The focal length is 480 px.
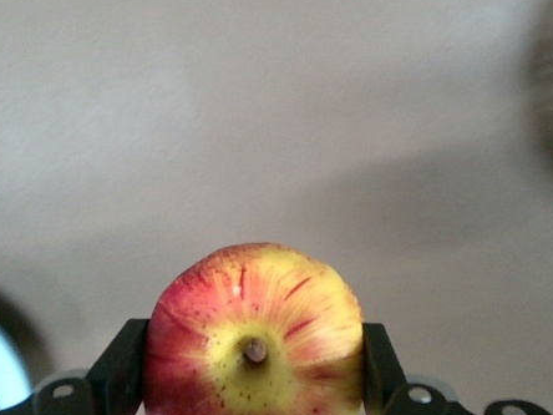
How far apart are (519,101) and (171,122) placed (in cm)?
25.3

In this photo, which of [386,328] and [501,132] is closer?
[501,132]

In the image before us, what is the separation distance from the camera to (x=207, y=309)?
5.26 inches

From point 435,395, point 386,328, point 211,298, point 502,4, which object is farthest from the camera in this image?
point 386,328

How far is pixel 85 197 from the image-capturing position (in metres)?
0.361

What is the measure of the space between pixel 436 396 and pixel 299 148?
0.253 m

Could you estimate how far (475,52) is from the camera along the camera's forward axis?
33.3 centimetres

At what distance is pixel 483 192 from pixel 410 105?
86 millimetres

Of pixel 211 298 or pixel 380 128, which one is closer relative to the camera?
pixel 211 298

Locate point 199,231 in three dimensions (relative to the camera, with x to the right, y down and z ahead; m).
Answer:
(-0.057, 0.017, 0.365)

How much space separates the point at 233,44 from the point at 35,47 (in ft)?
0.464

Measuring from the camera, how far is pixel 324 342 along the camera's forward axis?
0.131 m

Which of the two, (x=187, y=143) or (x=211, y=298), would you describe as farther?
(x=187, y=143)

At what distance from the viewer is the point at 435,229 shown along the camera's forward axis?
361mm

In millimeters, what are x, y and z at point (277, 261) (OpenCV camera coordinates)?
(0, 15, 138)

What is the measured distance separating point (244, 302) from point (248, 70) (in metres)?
0.241

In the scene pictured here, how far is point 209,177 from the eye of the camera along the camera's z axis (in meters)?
0.356

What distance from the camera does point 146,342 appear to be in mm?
145

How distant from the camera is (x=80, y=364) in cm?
39.0

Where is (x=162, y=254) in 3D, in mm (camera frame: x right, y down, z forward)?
(-86, 35, 369)

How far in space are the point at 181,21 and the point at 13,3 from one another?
119mm

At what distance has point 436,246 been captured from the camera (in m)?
0.364

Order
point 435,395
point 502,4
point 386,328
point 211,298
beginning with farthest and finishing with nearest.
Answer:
point 386,328 → point 502,4 → point 211,298 → point 435,395
